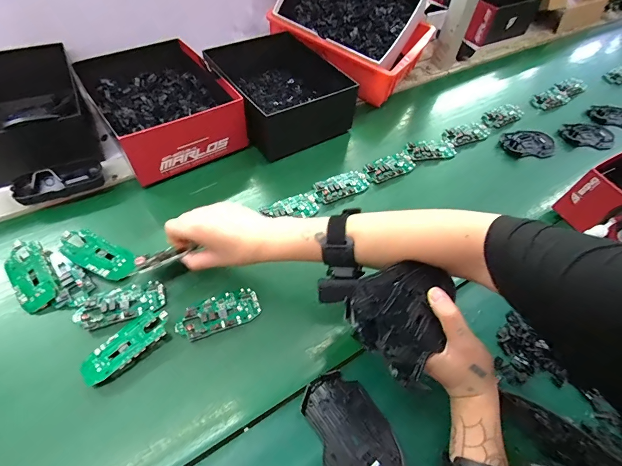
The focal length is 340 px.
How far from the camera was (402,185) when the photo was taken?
580 mm

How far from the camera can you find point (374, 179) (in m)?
0.567

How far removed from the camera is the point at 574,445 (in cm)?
35.3

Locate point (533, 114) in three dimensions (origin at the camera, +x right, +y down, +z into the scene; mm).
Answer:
(480, -255, 731)

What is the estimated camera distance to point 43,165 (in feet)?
1.695

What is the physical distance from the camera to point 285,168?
23.51 inches

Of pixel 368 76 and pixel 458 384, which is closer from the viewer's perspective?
pixel 458 384

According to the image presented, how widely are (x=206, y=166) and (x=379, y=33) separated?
0.412m

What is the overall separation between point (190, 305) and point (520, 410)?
15.43 inches

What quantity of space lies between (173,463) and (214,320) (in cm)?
14.2

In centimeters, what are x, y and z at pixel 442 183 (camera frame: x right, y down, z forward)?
(23.7, -9.0, 61.1)

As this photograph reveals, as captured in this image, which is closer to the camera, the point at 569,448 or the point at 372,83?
the point at 569,448

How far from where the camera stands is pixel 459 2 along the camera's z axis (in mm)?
696

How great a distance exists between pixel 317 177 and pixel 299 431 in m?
0.408

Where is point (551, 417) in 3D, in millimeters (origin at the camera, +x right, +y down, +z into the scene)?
(259, 198, 366)

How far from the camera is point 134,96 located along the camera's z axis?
0.593 m

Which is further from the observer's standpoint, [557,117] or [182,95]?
[557,117]

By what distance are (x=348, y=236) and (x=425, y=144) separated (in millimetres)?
361

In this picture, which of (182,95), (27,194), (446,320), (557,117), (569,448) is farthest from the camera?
(557,117)

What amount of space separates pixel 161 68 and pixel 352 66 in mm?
358

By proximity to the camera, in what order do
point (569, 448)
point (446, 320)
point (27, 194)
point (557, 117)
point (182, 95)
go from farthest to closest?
1. point (557, 117)
2. point (182, 95)
3. point (27, 194)
4. point (569, 448)
5. point (446, 320)

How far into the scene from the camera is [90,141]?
1.781 ft

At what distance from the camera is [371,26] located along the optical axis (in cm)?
64.7
